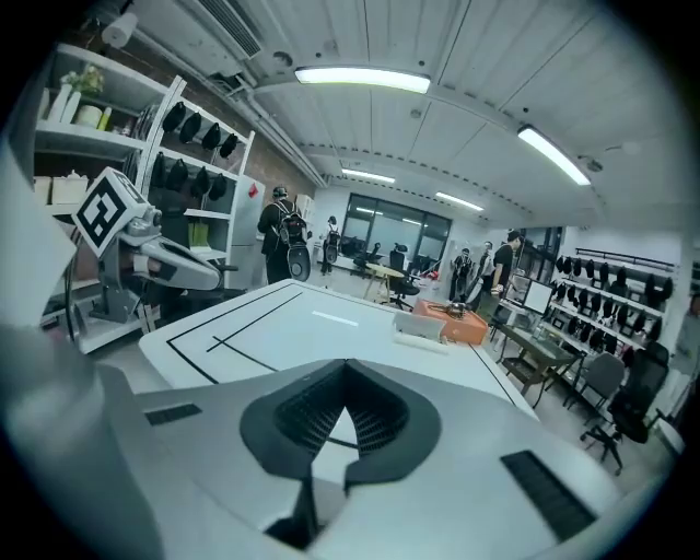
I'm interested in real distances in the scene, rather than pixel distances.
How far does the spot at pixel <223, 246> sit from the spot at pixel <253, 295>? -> 1.62 m.
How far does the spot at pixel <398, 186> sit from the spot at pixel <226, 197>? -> 4.25 m.
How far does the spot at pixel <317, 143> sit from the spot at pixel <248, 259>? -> 2.76 m.
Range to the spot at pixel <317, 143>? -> 2.84 m.
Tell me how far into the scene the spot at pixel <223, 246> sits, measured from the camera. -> 1.57 m.
